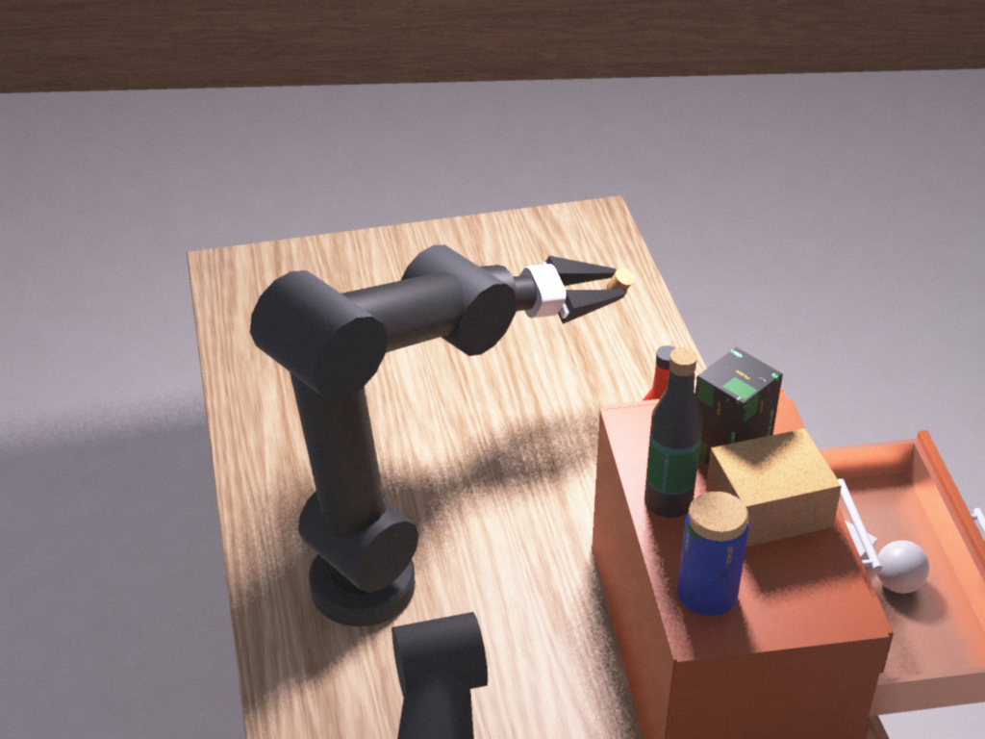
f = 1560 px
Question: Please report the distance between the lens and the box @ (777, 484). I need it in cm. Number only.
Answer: 182

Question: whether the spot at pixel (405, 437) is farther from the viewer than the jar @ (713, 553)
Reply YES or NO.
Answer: YES

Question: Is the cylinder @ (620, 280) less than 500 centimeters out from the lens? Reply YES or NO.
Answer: YES

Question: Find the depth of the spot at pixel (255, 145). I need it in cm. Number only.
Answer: 442

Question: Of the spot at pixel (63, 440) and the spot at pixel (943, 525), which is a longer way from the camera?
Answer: spot at pixel (63, 440)

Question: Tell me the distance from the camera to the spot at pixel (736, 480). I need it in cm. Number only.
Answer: 182

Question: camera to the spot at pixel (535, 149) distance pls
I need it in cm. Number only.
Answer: 440

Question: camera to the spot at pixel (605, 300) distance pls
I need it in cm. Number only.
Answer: 218

